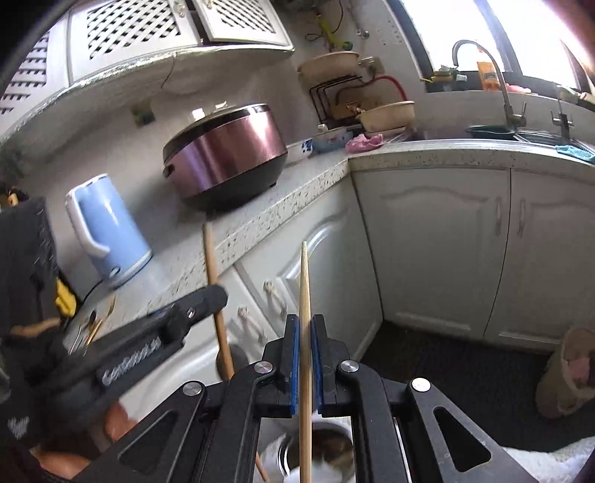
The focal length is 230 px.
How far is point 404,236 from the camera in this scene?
651mm

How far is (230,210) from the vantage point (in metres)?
0.517

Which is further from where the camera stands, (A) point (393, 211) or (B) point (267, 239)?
(A) point (393, 211)

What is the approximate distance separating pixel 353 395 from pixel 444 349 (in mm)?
955

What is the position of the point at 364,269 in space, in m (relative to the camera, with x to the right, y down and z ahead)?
(0.222, 0.019, 0.759)

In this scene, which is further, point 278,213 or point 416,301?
point 416,301

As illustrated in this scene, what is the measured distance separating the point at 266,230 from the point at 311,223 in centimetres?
14.9

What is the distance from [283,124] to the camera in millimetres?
951

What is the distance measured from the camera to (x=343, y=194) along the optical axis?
0.607 metres

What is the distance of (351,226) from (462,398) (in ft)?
2.432

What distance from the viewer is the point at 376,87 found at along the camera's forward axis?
80.3cm

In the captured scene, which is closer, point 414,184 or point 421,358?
point 414,184

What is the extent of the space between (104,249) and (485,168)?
2.810 feet

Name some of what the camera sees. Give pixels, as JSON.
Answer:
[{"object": "pale chopstick", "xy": [305, 297]}, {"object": "steel cup", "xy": [327, 453]}]

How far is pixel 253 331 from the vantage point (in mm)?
430

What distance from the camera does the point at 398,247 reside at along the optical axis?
0.692m

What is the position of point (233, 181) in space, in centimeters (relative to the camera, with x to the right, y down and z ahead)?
(-13.5, -16.7, 43.4)

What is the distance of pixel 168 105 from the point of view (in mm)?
579
